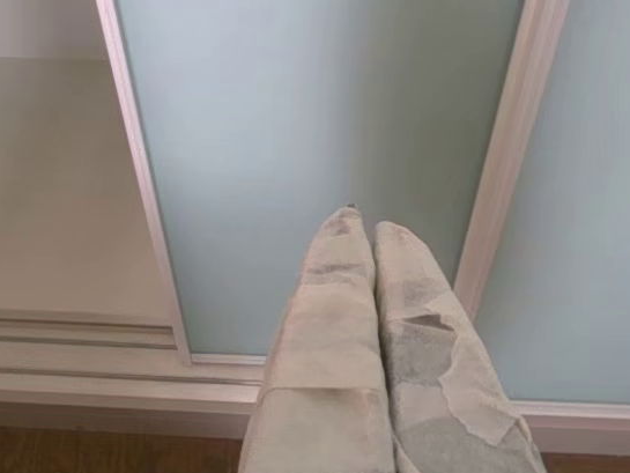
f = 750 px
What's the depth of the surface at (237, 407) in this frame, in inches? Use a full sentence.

The depth of the surface at (237, 407) is 32.3 inches.

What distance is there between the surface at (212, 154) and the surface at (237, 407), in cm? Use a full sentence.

Measured point to point, the surface at (212, 154) and the surface at (237, 407) are 33.5 centimetres apart.

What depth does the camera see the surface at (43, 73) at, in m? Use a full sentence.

The camera sees the surface at (43, 73) at a depth of 1.203 metres.

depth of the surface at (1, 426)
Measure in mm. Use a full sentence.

The surface at (1, 426) is at a depth of 871 millimetres.

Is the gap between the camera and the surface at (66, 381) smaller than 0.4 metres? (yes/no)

No

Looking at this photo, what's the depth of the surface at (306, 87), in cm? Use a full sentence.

From the lens, the surface at (306, 87) is about 55.3 centimetres away.

